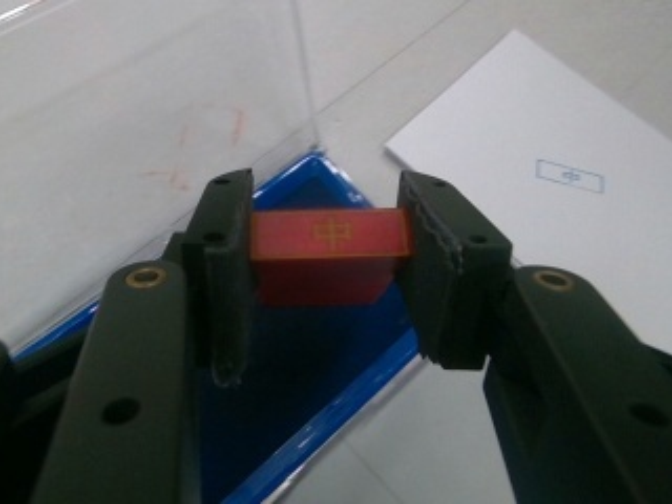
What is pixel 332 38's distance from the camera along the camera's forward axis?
0.737ft

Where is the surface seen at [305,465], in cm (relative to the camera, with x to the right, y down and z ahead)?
(-1.0, 7.1, 15.1)

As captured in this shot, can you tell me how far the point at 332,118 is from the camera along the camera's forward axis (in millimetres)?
206

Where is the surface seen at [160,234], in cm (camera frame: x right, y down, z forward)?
(-6.9, -0.7, 17.3)

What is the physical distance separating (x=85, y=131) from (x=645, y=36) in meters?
0.288

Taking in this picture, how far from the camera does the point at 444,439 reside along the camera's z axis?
162 millimetres

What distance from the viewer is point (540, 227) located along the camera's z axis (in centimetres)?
19.9

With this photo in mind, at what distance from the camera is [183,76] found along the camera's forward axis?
0.664 ft

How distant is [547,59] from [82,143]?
8.82 inches

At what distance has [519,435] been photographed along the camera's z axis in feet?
0.244

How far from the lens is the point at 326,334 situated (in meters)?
0.155

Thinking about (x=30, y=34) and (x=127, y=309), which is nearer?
(x=127, y=309)

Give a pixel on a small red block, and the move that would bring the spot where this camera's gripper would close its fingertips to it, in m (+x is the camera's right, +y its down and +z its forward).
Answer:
(330, 244), offset (0.004, 0.003, -0.006)

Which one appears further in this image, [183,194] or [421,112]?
[421,112]

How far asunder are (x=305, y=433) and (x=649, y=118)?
22.3 centimetres

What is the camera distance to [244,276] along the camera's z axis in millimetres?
89

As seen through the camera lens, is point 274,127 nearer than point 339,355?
No

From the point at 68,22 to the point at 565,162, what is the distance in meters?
0.239
